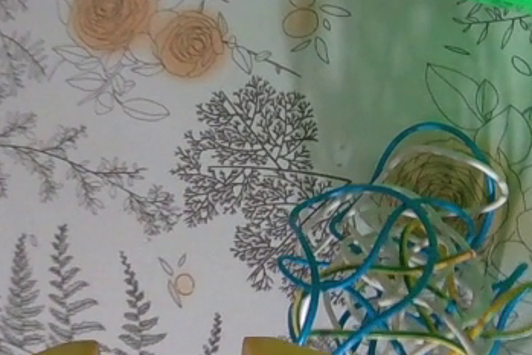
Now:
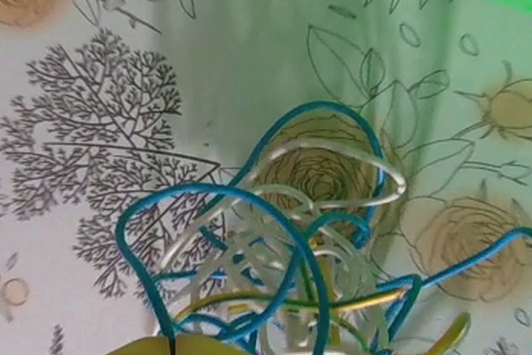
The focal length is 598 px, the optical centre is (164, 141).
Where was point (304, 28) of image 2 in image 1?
[422, 65]
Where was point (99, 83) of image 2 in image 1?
[252, 118]
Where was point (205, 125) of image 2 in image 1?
[338, 149]
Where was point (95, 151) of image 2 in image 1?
[248, 172]
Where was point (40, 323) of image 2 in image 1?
[203, 310]
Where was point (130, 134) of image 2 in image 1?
[276, 158]
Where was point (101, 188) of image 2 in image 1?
[253, 201]
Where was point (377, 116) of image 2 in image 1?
[492, 137]
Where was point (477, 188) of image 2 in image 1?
out of view
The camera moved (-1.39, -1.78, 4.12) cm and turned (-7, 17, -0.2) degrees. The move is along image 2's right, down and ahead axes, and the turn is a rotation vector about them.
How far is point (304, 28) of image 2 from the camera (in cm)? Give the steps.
Same point in image 1: (422, 65)
Lens distortion: small
Without the rotation = (422, 65) rotated by (7, -17, 0.2) degrees = (234, -2)
Disparity in x = 234 - 304 = -70 px
Pixels from centre = 234 - 164 = 70 px
Depth = (focal length × move right - pixels from centre × move ahead) / disparity = (598 × (-1.39) - 70 × 4.12) / (-70) = (-831.22 - 288.4) / (-70) = -1119.62 / (-70) = 16.0 cm
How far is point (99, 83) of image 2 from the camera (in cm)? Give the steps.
Same point in image 1: (252, 118)
Lens distortion: small
Without the rotation = (252, 118) rotated by (7, -17, 0.2) degrees = (73, 44)
Disparity in y = 44 - 83 = -39 px
Pixels from centre = 44 - 141 = -97 px
Depth = (focal length × move down - pixels from centre × move ahead) / disparity = (598 × (-1.78) - (-97) × 4.12) / (-39) = (-1064.44 - (-399.64)) / (-39) = -664.8 / (-39) = 17.0 cm
